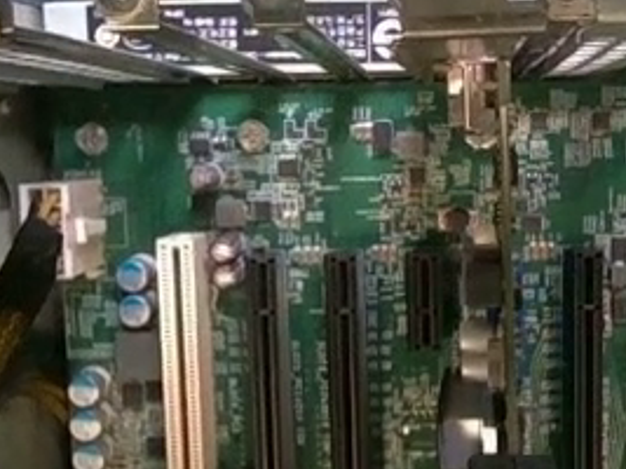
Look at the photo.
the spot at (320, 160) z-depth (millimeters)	240
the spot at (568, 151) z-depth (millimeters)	231
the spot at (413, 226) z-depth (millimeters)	238
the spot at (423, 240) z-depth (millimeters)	238
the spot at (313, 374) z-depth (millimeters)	245
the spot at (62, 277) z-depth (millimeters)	228
